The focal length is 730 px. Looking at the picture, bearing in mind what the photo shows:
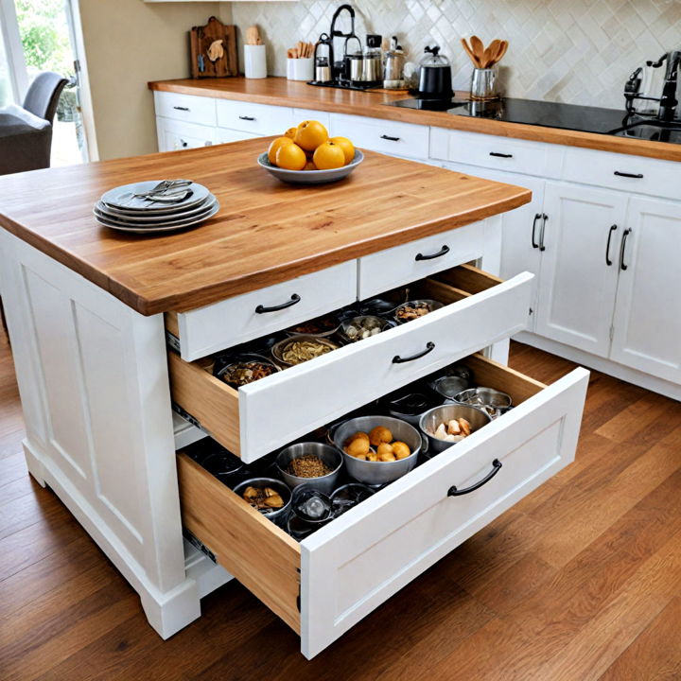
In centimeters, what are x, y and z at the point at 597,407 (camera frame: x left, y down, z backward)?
(-91, 24, -258)

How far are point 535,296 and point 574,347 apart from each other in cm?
25

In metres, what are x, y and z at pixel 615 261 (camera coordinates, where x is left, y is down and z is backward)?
(-0.98, -0.28, -2.62)

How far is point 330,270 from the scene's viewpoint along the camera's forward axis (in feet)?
4.97

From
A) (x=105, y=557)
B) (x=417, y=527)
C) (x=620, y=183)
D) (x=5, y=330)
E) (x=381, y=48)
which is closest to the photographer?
(x=417, y=527)

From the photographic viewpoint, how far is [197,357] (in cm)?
134

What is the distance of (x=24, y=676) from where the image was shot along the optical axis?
60.4 inches

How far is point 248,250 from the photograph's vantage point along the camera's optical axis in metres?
1.45

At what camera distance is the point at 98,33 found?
13.4 ft

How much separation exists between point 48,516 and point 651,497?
1.70 metres

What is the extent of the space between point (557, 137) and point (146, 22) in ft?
9.01

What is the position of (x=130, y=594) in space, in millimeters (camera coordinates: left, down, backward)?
(504, 608, -1753)

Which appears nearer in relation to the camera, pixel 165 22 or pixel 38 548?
pixel 38 548

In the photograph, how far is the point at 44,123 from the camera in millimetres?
3186

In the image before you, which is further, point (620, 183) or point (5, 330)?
point (5, 330)

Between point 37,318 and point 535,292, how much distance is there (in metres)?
1.89

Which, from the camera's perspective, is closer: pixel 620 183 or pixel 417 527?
pixel 417 527

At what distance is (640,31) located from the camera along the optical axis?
291 cm

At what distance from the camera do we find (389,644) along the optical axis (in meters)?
1.61

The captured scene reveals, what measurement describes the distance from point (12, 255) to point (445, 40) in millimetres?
2596

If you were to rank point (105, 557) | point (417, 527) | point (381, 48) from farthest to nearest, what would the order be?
point (381, 48) > point (105, 557) > point (417, 527)

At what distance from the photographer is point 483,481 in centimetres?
147

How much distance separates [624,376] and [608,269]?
424 mm
